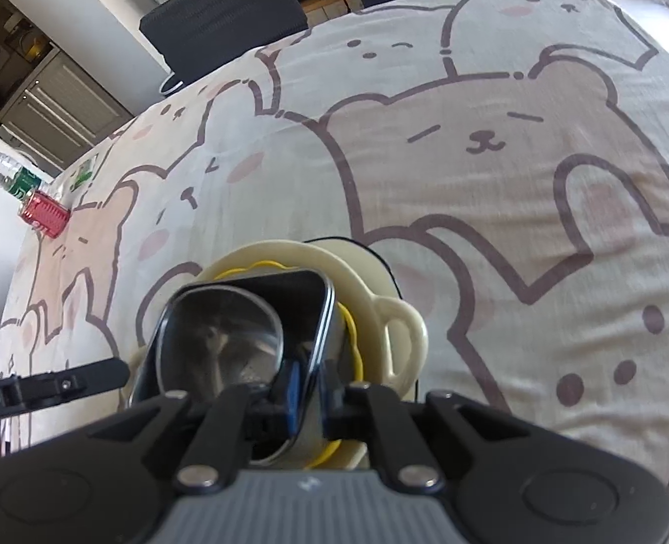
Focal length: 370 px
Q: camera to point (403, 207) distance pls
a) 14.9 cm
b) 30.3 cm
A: b
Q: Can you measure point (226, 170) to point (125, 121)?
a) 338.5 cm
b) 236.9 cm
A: b
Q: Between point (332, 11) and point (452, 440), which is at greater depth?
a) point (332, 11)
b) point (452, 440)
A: a
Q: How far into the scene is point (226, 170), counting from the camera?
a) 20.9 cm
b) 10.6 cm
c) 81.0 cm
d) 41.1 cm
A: d
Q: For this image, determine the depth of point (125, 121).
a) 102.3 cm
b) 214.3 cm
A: b
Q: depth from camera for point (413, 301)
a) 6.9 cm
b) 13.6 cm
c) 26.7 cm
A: c
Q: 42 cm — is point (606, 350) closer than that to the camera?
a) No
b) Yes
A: b
